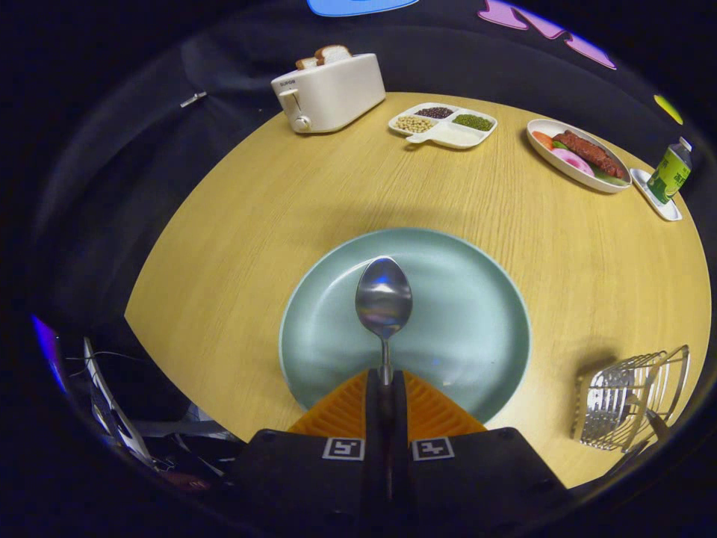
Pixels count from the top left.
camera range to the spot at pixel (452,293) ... 20.3 centimeters
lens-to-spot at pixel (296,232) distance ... 29.7 centimeters
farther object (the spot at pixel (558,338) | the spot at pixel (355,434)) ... The spot at pixel (558,338)
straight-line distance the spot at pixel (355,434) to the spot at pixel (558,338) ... 21.0 centimeters
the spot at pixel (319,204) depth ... 31.0 centimeters
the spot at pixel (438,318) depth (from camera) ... 19.8 centimeters
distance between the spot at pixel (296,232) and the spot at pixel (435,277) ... 18.0 centimeters
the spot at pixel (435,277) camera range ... 21.3 centimeters
